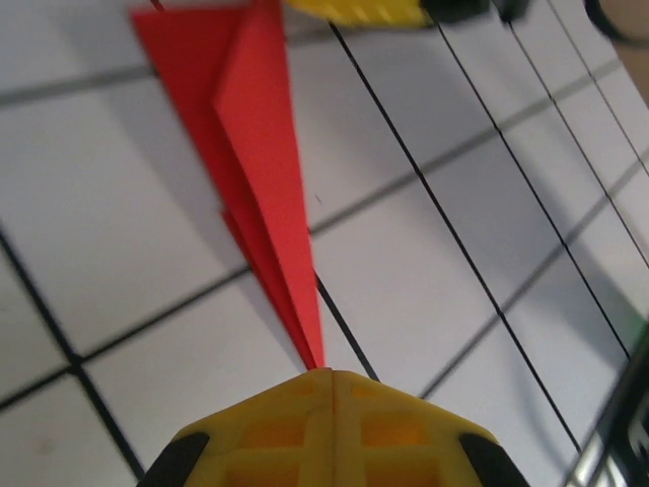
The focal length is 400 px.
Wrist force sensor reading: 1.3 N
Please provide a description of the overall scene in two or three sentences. A folded, pointed red object, which resembles folded paper, lies over a white surface crossed by dark grid lines. Yellow gripper fingers are visible at the bottom edge, close to the narrow tip of the red object. Part of another yellow and black item appears at the top, and a dark, blurred object is visible at the lower right.
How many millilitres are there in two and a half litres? There are 2,500 millilitres in two and a half litres.
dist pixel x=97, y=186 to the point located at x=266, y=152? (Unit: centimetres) roughly 7.3cm
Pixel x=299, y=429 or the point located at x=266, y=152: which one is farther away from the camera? The more distant is the point located at x=266, y=152.
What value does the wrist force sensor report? The wrist force sensor reports 1.3 N.
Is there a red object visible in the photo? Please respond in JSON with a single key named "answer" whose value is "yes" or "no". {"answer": "yes"}
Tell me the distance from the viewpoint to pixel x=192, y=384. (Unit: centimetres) Estimated at 15.4cm.
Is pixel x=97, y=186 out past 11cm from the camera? yes
